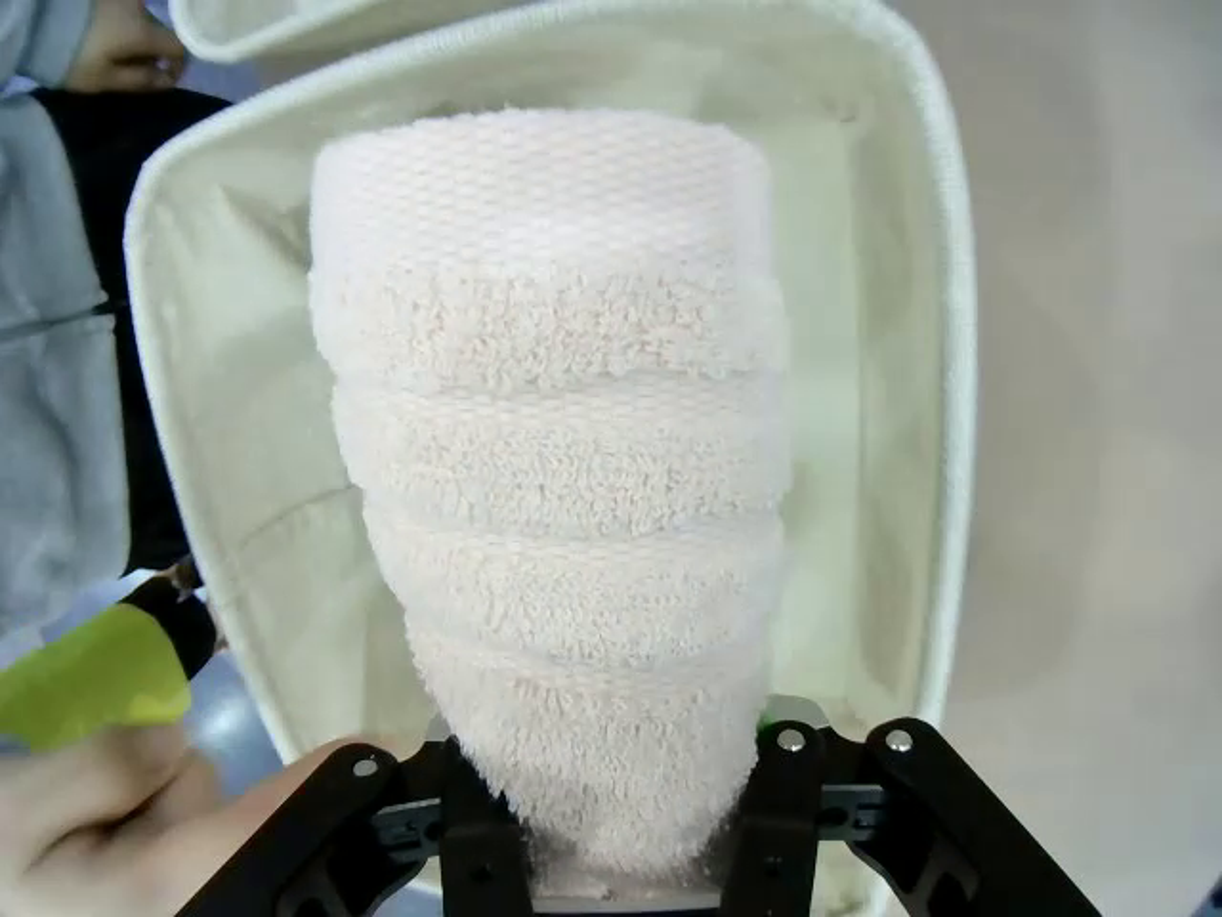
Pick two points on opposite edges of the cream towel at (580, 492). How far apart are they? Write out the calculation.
True span ≈ 5.8 cm
Opposite edges: (361, 497), (785, 489)
Span in pixels = √((785 - 361)² + (497 - 489)²) = 424 px
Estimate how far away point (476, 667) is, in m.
0.09
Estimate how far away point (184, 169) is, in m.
0.16
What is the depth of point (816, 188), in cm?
23.7
